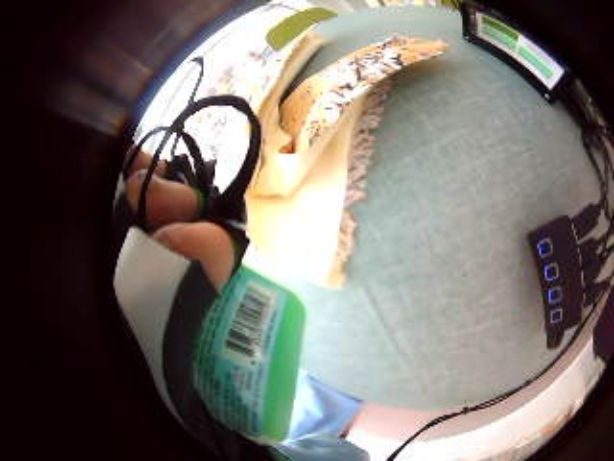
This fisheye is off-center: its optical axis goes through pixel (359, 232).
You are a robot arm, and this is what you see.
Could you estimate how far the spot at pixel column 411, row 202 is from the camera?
About 0.118 m.
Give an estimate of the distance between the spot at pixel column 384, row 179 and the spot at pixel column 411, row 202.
About 0.029 m.
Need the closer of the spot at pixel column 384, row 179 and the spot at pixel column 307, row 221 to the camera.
The spot at pixel column 384, row 179.
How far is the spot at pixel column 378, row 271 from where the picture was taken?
About 0.135 m.
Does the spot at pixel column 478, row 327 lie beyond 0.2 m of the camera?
No.
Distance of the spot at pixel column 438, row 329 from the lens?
About 0.117 m.
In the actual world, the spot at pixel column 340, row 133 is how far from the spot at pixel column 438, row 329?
About 0.206 m.
